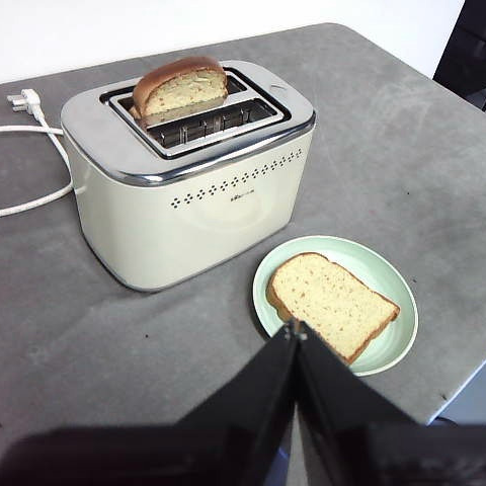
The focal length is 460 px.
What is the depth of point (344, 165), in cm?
76.7
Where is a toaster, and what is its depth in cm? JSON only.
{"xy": [178, 194], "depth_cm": 41.8}
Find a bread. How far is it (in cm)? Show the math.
Pixel: (311, 289)
Opposite edges: (277, 269), (376, 335)
Span in the image = sqrt((376 - 277)^2 + (335 - 269)^2) = 119 px
True span ≈ 14.0 cm
Depth = focal length * true span / span in the image = 460 * 14.0 / 119 = 54.1 cm
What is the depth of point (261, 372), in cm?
9.8
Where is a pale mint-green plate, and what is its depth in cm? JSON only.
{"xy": [362, 262], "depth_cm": 60.0}
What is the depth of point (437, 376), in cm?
52.9
